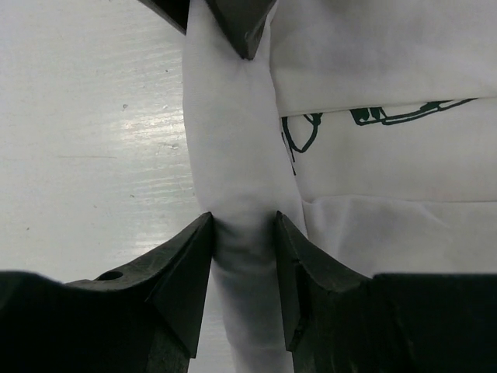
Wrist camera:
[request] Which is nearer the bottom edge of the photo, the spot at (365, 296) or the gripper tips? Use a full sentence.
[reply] The spot at (365, 296) is closer to the bottom edge than the gripper tips.
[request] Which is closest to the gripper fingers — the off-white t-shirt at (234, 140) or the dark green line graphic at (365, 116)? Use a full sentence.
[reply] Comparing the off-white t-shirt at (234, 140) with the dark green line graphic at (365, 116), the fingertips are nearer to the off-white t-shirt.
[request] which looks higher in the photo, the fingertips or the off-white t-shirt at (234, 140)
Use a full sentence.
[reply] The off-white t-shirt at (234, 140) is higher in the photo.
